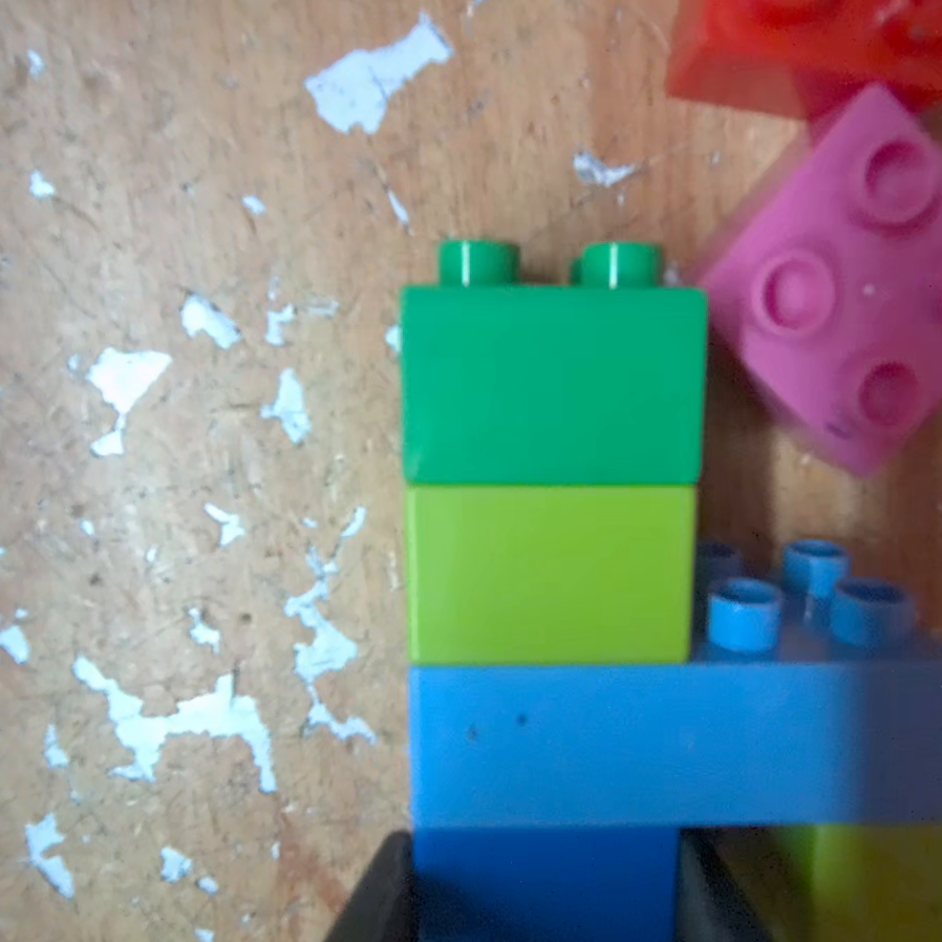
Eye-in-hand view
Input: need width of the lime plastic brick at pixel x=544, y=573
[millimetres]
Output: about 18 millimetres
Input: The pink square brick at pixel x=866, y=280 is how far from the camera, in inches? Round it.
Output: about 3 inches
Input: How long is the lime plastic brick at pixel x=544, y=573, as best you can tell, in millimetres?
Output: about 31 millimetres
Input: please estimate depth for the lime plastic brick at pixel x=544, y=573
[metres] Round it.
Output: about 0.08 metres
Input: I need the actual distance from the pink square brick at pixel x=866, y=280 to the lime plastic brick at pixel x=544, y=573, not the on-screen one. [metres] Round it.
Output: about 0.05 metres
